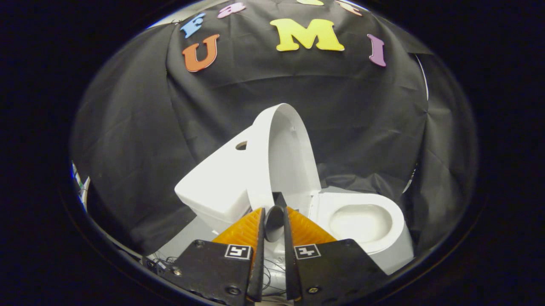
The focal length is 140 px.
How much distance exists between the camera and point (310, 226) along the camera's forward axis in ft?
0.321

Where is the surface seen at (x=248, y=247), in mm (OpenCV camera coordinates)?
(-18, 66, 64)

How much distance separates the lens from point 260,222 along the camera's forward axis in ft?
0.342

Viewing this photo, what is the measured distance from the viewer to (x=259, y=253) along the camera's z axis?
62 mm

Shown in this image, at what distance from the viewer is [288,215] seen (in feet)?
0.385

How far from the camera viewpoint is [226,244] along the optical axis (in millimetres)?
64

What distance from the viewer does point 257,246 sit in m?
0.070

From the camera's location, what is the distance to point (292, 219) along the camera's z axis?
11.1 centimetres

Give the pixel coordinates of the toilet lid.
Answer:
(283, 157)

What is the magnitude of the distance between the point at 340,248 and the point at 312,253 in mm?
18

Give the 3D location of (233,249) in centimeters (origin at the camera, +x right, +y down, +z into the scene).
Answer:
(-2.6, 6.6, 6.0)

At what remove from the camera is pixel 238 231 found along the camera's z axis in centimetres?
8.8
